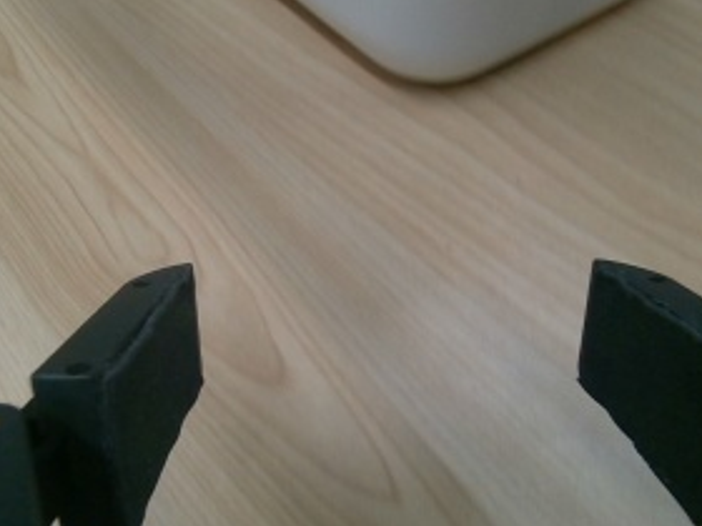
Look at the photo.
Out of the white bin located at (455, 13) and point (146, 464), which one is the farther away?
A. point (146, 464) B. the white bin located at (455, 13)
B

